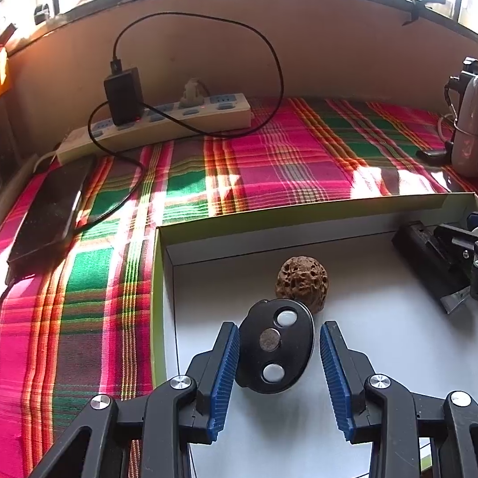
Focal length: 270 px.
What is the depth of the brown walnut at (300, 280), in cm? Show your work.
Real span ≈ 2.7 cm
Endpoints: (279, 270), (327, 293)
Span in pixels = √((327 - 279)² + (293 - 270)²) = 53 px
Distance = focal length × real span / span in pixels = 270 × 2.7 / 53 = 13.8 cm
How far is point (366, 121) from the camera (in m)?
0.343
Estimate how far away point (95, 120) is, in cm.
29.7
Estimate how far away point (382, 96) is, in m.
0.413
